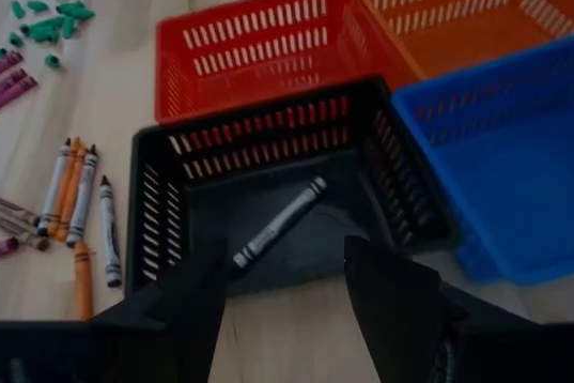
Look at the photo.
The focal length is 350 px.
Q: what depth is the black basket at x=163, y=212 at
(Unit: cm)
A: 21.4
Q: For alignment with the black basket at x=163, y=212, what lateral step should the arm take (cm)? Count right as positive.
A: -7.1
